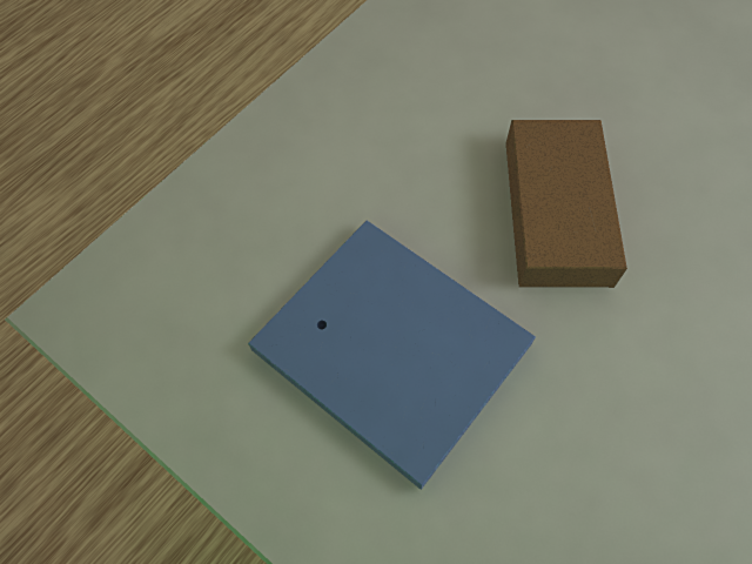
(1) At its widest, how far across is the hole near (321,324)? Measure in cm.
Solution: 0.5 cm
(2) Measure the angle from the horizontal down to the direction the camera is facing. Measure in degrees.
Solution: 63 deg
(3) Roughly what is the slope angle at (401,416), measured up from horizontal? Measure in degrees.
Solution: 0 deg
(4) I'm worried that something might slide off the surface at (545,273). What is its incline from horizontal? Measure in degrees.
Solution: 88 deg
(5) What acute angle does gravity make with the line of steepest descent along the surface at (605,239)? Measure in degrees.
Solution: 90 deg
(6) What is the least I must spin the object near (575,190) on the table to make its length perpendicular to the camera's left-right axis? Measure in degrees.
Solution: 3 deg
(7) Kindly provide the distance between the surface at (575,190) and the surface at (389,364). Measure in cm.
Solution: 14.9 cm
